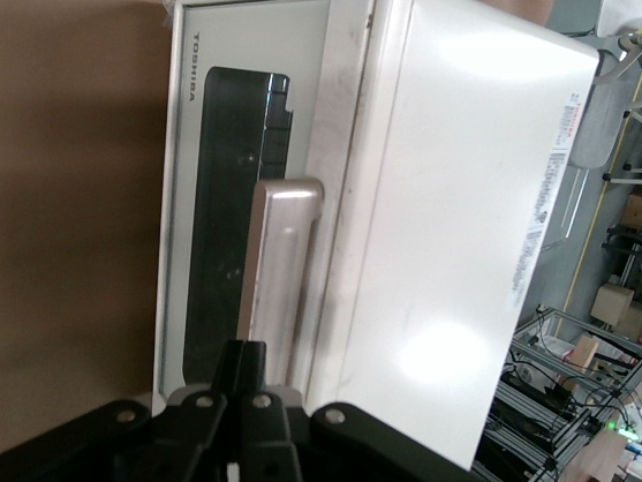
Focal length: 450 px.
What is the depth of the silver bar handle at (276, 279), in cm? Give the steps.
Physical span ≈ 2.6 cm
Opposite edges: (244, 274), (303, 283)
Span in the image = √((303 - 244)² + (283 - 274)²) = 60 px
Depth = focal length × physical span / span in the image = 450 × 2.6 / 60 = 19.5 cm
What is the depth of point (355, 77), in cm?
16.5
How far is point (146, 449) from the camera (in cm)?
8.3
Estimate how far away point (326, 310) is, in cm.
18.7
